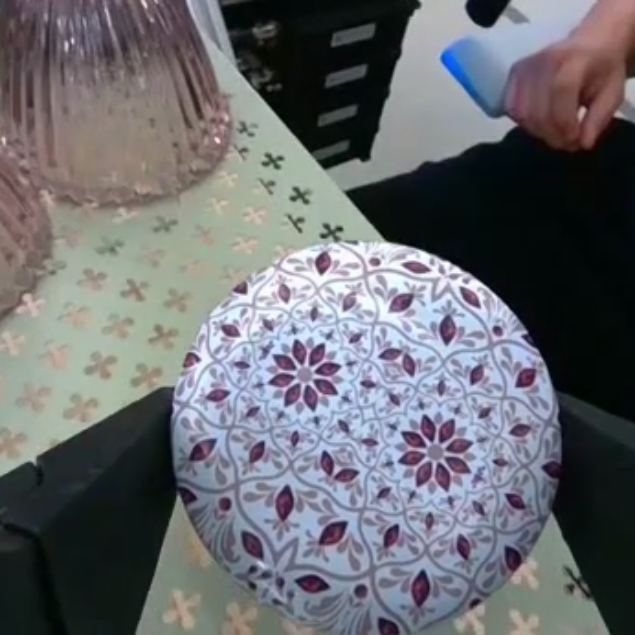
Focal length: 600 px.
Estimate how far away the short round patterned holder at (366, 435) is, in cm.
9.3
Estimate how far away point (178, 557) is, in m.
0.117
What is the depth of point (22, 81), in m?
0.147
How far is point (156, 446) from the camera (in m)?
0.090
